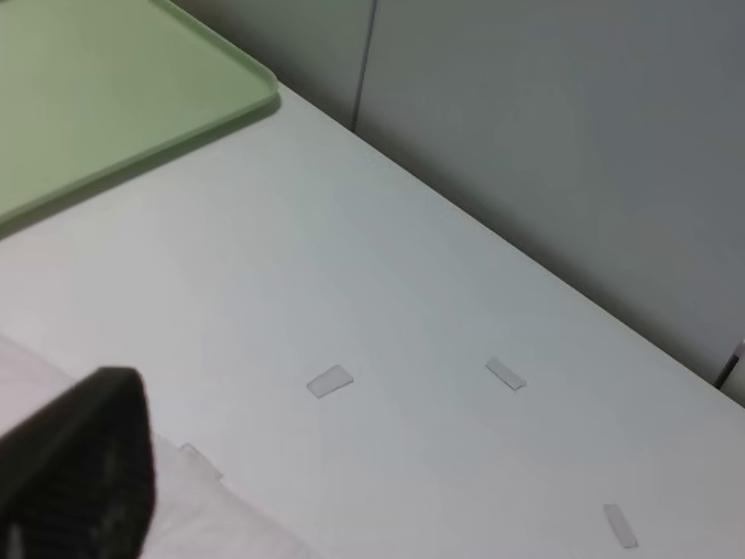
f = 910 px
Operator: tcp to the shirt at column 222, row 530 along the approach axis, how far
Robot: 28.5cm.
Operator: Up or down, in the image from the gripper's camera, to point the fingers at the shirt at column 222, row 530?
Robot: Down.
Operator: In order to align with the shirt at column 222, row 530, should the arm translate left or right?
Robot: Left.
